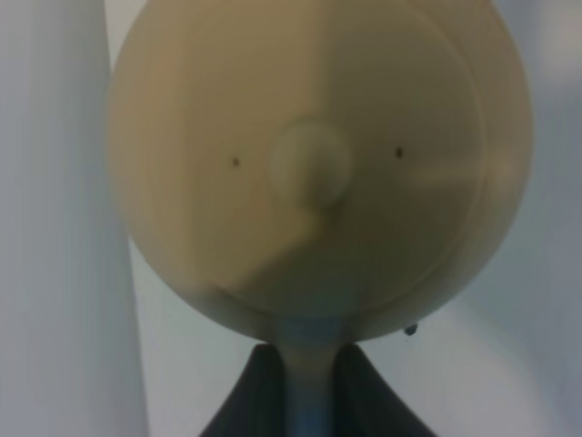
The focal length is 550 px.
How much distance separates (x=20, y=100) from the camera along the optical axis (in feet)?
0.866

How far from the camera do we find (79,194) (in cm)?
29.2

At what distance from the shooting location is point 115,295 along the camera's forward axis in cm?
31.6

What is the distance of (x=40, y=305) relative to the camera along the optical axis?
0.972 feet

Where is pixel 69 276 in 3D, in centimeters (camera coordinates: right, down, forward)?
(-11.9, 3.2, 30.0)

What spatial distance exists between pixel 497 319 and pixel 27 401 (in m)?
0.253

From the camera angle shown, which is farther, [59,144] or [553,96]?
[59,144]

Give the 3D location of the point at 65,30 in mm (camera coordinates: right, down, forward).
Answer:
(-106, -88, 265)

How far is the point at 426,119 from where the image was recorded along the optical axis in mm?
94

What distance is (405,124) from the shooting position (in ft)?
0.306

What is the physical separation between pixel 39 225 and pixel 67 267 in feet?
0.092

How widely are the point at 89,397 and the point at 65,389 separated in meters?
0.016

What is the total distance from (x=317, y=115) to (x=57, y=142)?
223 mm

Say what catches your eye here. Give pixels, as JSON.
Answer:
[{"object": "brown teapot", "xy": [314, 164]}]

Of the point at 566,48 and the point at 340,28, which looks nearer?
the point at 340,28

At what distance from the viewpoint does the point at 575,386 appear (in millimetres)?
192

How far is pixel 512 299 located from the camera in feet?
0.649

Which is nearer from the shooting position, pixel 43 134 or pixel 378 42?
pixel 378 42
